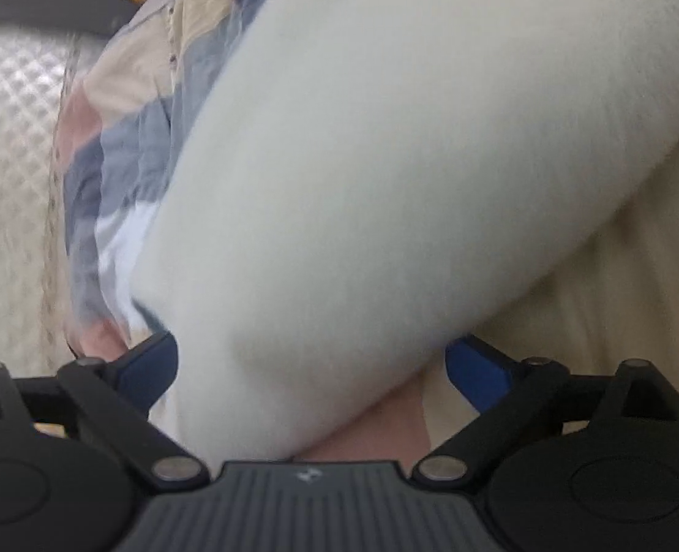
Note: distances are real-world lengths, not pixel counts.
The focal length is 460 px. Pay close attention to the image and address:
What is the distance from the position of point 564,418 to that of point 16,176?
101.1 centimetres

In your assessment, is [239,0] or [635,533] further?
[239,0]

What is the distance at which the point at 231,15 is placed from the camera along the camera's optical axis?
1.313ft

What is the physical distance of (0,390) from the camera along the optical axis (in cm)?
6.8

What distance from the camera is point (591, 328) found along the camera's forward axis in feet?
0.39

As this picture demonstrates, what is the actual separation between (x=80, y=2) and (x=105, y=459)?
1.30 m

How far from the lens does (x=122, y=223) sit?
569 mm

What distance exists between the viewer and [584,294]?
0.12m

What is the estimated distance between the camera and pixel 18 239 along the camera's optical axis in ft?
2.45

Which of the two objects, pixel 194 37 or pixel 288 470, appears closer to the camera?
pixel 288 470

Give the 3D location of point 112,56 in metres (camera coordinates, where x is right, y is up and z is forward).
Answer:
(-0.359, 0.342, 0.590)

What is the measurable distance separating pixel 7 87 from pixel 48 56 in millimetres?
131

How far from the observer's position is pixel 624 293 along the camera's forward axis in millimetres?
110

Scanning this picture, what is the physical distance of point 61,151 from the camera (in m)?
0.70

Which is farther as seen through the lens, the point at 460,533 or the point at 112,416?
the point at 112,416

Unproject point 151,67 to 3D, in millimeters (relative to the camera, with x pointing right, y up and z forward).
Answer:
(-271, 298, 563)

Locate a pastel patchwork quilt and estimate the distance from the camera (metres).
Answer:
[133, 94], 0.581 metres

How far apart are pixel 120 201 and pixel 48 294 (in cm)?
36.8
